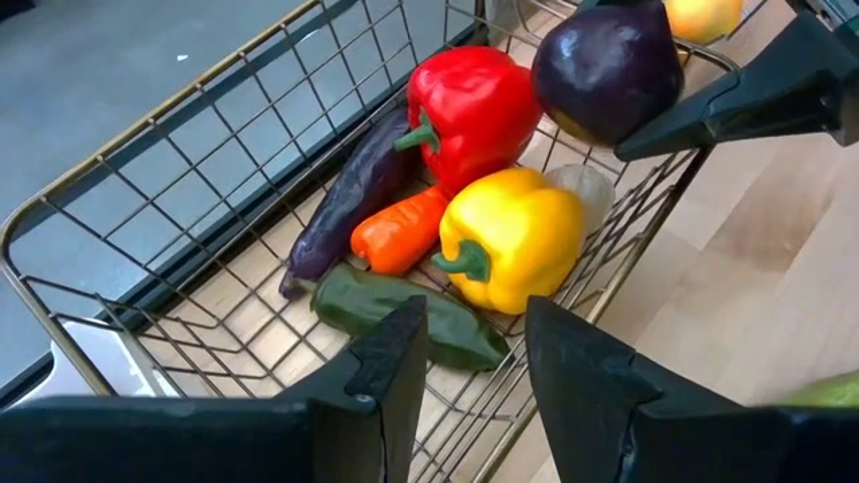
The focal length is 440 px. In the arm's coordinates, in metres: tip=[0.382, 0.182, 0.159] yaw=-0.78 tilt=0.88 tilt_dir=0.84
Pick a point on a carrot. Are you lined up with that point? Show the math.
Carrot: at (395, 235)
Spot straight below the gripper: (467, 421)
Gap right in the picture ~ -0.041 m
Gap up in the picture ~ 0.103 m
Picture right, in the arm's axes = (cos(yaw), sin(yaw)) = (cos(-0.78), sin(-0.78)) = (0.711, -0.703)
Picture up, in the arm's axes = (-sin(yaw), cos(yaw)) = (0.703, 0.711)
Move = gap right * picture right + gap up * picture up = -0.041 * (0.711, -0.703) + 0.103 * (0.703, 0.711) = (0.043, 0.102) m
New position = tip + move = (0.382, 0.182) + (0.043, 0.102) = (0.425, 0.284) m
Length of the move = sqrt(0.043**2 + 0.102**2) = 0.111 m
Lined up (within 0.02 m)? 0.111 >= 0.02, so no
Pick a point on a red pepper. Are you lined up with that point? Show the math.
Red pepper: at (475, 113)
Spot straight below the gripper: (467, 421)
Gap right in the picture ~ 0.010 m
Gap up in the picture ~ 0.149 m
Picture right, in the arm's axes = (cos(yaw), sin(yaw)) = (cos(-0.78), sin(-0.78)) = (0.711, -0.703)
Picture up, in the arm's axes = (-sin(yaw), cos(yaw)) = (0.703, 0.711)
Move = gap right * picture right + gap up * picture up = 0.010 * (0.711, -0.703) + 0.149 * (0.703, 0.711) = (0.112, 0.099) m
New position = tip + move = (0.382, 0.182) + (0.112, 0.099) = (0.494, 0.281) m
Length of the move = sqrt(0.112**2 + 0.099**2) = 0.149 m
Lined up (within 0.02 m)? 0.149 >= 0.02, so no
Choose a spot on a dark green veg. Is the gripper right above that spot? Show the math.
Dark green veg: at (356, 295)
Spot straight below the gripper: (467, 421)
Gap right in the picture ~ -0.062 m
Gap up in the picture ~ 0.064 m
Picture right, in the arm's axes = (cos(yaw), sin(yaw)) = (cos(-0.78), sin(-0.78)) = (0.711, -0.703)
Picture up, in the arm's axes = (-sin(yaw), cos(yaw)) = (0.703, 0.711)
Move = gap right * picture right + gap up * picture up = -0.062 * (0.711, -0.703) + 0.064 * (0.703, 0.711) = (0.001, 0.089) m
New position = tip + move = (0.382, 0.182) + (0.001, 0.089) = (0.383, 0.271) m
Length of the move = sqrt(0.001**2 + 0.089**2) = 0.089 m
Lined up (within 0.02 m)? 0.089 >= 0.02, so no
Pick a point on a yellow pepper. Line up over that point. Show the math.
Yellow pepper: at (512, 230)
Spot straight below the gripper: (467, 421)
Gap right in the picture ~ 0.027 m
Gap up in the picture ~ 0.084 m
Picture right, in the arm's axes = (cos(yaw), sin(yaw)) = (cos(-0.78), sin(-0.78)) = (0.711, -0.703)
Picture up, in the arm's axes = (-sin(yaw), cos(yaw)) = (0.703, 0.711)
Move = gap right * picture right + gap up * picture up = 0.027 * (0.711, -0.703) + 0.084 * (0.703, 0.711) = (0.078, 0.041) m
New position = tip + move = (0.382, 0.182) + (0.078, 0.041) = (0.460, 0.223) m
Length of the move = sqrt(0.078**2 + 0.041**2) = 0.088 m
Lined up already (within 0.02 m)? 0.088 >= 0.02, so no
